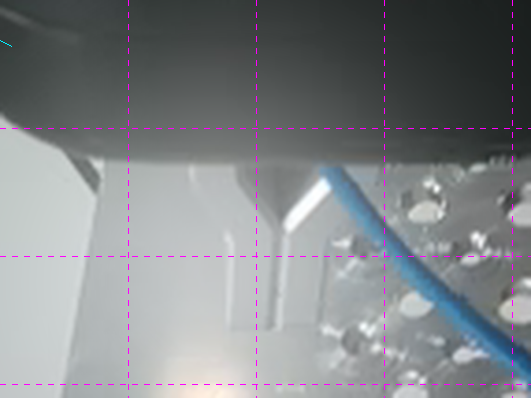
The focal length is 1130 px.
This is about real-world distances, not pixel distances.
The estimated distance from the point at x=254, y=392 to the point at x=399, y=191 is 51 mm.
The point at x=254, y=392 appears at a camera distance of 227 mm.
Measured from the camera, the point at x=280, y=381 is 226 mm away.
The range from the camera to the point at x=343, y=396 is 223 mm.
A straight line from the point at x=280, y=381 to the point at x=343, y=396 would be 13 mm long.
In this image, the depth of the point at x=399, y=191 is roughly 237 mm.
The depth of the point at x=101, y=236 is 248 mm.
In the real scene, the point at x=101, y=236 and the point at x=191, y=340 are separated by 33 mm, point to point.
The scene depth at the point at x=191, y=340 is 234 mm.
